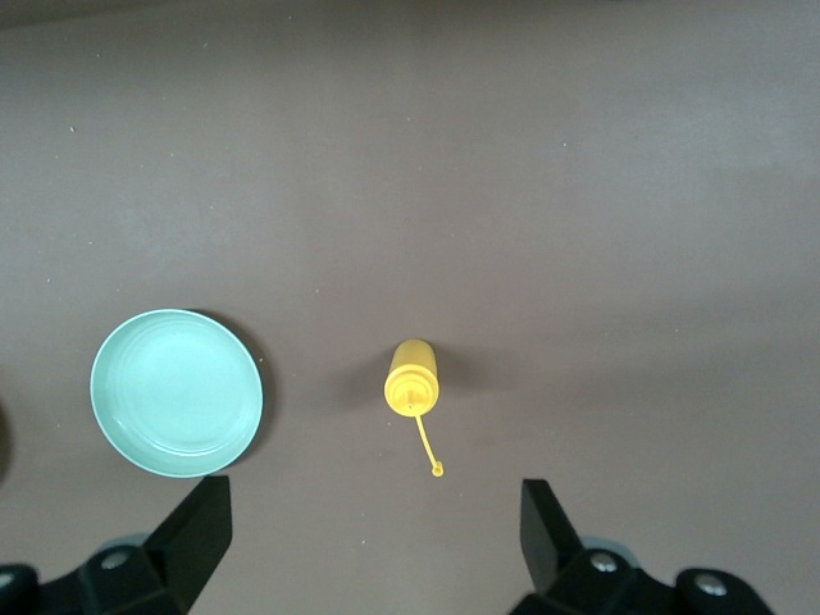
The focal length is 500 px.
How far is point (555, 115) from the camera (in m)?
0.535
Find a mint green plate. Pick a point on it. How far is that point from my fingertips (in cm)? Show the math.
Where the fingertips would meet: pixel (380, 490), depth ≈ 16.4 cm
Mint green plate: pixel (174, 378), depth ≈ 57.7 cm
Ahead = object depth - fingertip depth = 57.7 - 16.4 = 41.3 cm
Right of the fingertips ≈ -26.8 cm
Down from the fingertips ≈ 2.1 cm
Straight-line distance = √(ahead² + right² + down²) = √(41.3² + (-26.8)² + 2.1²) = 49.3 cm
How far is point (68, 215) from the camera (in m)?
0.563
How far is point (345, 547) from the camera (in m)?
0.608
